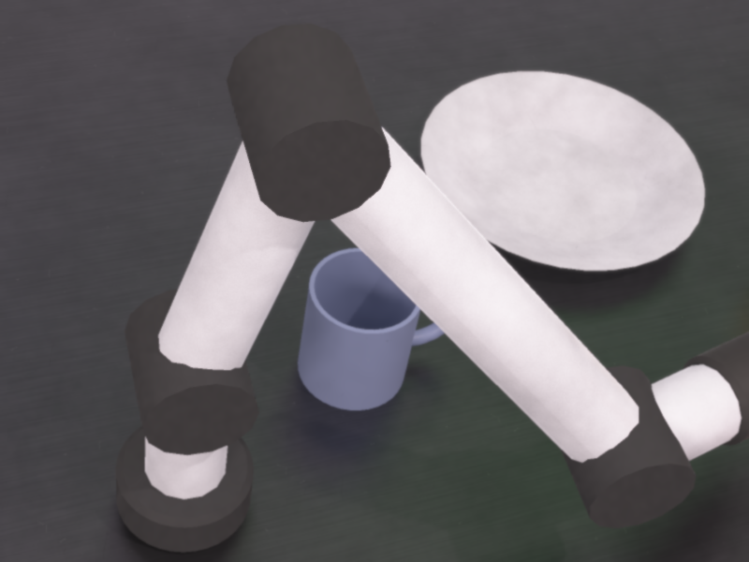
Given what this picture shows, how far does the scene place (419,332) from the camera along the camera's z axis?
910 millimetres

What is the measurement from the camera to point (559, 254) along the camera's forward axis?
99.4 centimetres

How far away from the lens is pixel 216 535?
796 millimetres

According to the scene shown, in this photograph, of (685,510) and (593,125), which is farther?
(593,125)

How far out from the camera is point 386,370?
866 mm

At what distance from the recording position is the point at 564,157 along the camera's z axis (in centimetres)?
108.2

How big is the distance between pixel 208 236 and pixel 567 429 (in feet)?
0.714

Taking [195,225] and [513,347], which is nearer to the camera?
[513,347]

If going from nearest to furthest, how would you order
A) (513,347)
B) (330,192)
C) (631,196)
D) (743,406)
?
(330,192)
(513,347)
(743,406)
(631,196)

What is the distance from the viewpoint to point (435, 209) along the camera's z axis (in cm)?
64.0

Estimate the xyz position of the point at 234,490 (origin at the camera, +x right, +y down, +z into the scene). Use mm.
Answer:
(-82, 123, 794)

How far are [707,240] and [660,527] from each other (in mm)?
276

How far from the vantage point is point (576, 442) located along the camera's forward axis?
0.725 m

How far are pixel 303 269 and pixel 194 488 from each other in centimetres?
23.4

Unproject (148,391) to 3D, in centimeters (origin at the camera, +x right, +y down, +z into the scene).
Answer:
(-11.8, 5.7, 70.4)

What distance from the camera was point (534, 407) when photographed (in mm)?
710

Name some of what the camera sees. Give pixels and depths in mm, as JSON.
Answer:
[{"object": "plate", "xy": [564, 170], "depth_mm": 1072}]

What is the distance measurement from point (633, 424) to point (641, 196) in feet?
1.207
